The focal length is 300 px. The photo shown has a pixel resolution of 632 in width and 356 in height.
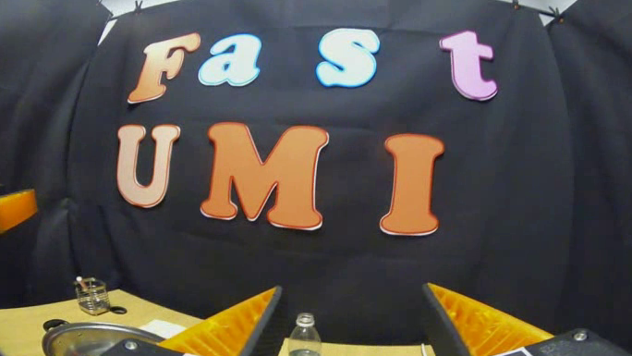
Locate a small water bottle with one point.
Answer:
[304,355]

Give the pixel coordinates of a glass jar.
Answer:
[92,296]

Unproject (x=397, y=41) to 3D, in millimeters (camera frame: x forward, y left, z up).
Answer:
(832, -244, 482)

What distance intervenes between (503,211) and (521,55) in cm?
61.0

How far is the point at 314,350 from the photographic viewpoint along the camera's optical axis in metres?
0.428

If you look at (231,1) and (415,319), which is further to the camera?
(231,1)

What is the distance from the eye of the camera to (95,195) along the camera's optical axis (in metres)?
0.811

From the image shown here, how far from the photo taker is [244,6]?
3.101ft

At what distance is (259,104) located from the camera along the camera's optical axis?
0.843 m

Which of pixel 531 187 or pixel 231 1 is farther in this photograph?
pixel 231 1

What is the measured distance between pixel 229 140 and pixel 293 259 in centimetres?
41.1

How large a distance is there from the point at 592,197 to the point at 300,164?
0.906 meters

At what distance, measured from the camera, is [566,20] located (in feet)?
2.397

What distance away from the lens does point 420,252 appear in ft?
2.418

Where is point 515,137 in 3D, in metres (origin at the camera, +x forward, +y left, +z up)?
(0.752, -0.581, 0.140)

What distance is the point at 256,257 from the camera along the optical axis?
77.9 cm

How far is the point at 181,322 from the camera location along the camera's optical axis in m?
0.685

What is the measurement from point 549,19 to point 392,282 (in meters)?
1.280
